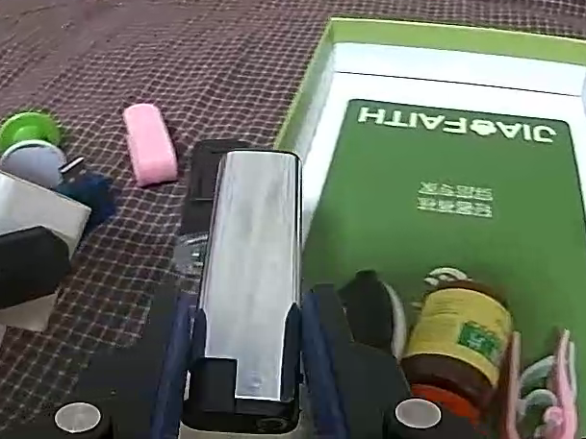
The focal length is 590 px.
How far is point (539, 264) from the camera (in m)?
0.207
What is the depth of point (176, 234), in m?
0.251
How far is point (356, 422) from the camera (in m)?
0.078
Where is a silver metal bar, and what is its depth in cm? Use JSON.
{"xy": [250, 287], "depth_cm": 12.6}
